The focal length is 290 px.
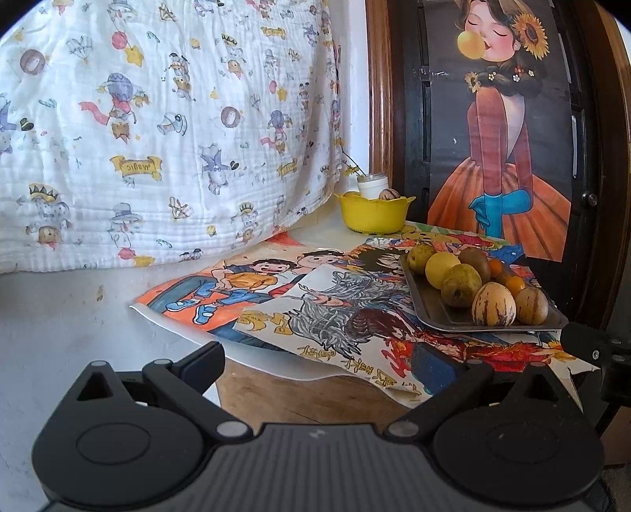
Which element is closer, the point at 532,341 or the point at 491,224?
the point at 532,341

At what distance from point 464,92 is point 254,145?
0.880 metres

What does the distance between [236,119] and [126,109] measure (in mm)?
179

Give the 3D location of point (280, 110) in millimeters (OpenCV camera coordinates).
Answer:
(-68, -301, 474)

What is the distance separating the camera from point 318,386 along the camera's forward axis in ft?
0.765

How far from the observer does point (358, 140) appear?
850 mm

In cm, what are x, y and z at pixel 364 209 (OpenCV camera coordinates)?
(11.3, -15.9, 70.1)

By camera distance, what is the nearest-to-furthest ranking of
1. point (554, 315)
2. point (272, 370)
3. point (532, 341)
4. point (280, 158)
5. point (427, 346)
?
point (427, 346) < point (272, 370) < point (532, 341) < point (554, 315) < point (280, 158)

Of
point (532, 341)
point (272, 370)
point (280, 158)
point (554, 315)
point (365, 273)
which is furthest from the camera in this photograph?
point (280, 158)

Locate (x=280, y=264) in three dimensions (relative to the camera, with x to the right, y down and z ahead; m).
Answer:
(-0.064, -0.017, 0.506)

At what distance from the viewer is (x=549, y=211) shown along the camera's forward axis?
2.713 ft

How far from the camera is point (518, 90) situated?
28.79 inches

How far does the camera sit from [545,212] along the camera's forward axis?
0.836m

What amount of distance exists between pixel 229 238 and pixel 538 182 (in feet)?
3.469

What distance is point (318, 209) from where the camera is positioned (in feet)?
2.356

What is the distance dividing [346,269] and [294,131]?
0.961 feet

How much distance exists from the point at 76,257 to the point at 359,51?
3.130 feet

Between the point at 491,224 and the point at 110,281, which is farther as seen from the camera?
the point at 491,224

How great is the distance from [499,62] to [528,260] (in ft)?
2.556

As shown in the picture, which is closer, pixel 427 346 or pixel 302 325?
pixel 427 346

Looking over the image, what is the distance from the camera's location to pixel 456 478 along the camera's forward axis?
4.1cm

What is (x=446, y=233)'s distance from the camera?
0.780 m

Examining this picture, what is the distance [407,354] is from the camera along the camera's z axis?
0.791 feet
